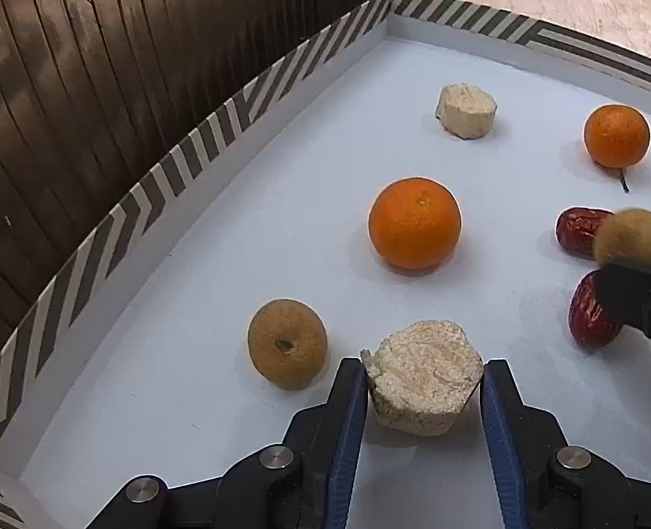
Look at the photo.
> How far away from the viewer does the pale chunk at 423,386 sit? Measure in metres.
0.110 meters.
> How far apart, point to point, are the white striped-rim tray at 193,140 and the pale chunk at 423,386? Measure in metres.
0.124 meters.
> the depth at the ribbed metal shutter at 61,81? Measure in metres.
0.242 meters.
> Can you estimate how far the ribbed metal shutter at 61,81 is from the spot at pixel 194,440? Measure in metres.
0.245 meters.
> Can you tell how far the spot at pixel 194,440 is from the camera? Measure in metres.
0.131 meters.
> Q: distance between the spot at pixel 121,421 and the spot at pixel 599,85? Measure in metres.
0.293 meters.
